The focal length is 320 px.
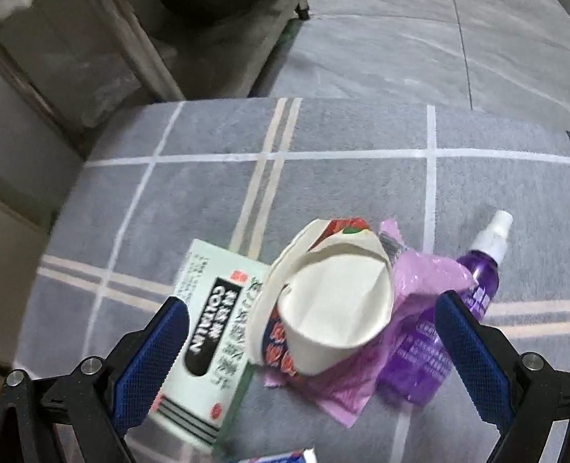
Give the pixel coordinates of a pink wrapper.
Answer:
(420, 277)

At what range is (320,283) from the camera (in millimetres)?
131

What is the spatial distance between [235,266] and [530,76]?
28.36 inches

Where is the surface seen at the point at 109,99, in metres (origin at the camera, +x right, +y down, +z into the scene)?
(-0.369, -0.262, 0.534)

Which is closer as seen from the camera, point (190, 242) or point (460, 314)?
point (460, 314)

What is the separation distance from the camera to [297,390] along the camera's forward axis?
0.17 metres

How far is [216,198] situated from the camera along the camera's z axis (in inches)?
9.60

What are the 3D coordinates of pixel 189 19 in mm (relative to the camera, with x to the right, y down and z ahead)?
(-250, -516, 625)

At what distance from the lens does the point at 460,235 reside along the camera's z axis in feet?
0.60

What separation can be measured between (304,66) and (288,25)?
21.5 cm

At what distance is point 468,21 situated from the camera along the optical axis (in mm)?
580

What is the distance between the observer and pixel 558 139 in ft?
0.59

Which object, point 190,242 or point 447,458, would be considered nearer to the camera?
point 447,458

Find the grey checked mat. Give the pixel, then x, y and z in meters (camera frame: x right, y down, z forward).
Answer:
(363,139), at (0.060, -0.071, 0.231)

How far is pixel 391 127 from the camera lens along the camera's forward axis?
0.747 ft

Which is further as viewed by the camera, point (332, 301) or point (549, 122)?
point (549, 122)

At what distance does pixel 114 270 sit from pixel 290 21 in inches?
31.01

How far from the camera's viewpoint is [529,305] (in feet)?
0.49

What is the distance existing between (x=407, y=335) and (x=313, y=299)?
0.06 meters
